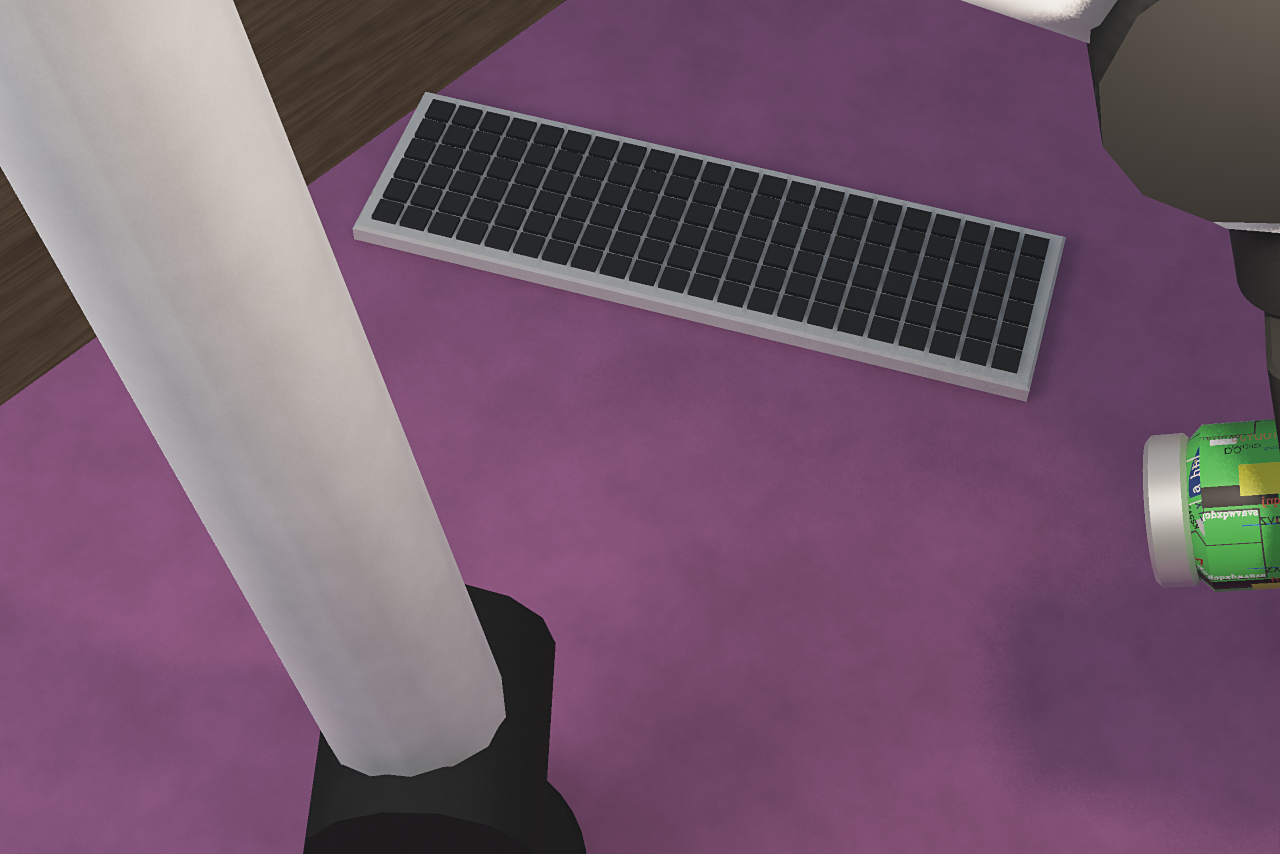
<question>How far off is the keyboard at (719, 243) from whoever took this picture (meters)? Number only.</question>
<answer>1.240</answer>
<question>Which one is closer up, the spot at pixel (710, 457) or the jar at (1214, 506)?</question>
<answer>jar at (1214, 506)</answer>
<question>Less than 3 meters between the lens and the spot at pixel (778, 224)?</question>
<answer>Yes.</answer>
